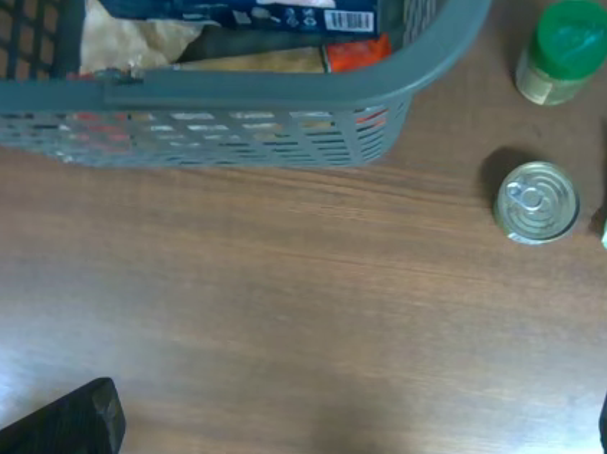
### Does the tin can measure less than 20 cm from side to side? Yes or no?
yes

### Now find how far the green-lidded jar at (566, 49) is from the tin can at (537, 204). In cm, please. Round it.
14

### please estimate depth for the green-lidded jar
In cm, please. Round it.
40

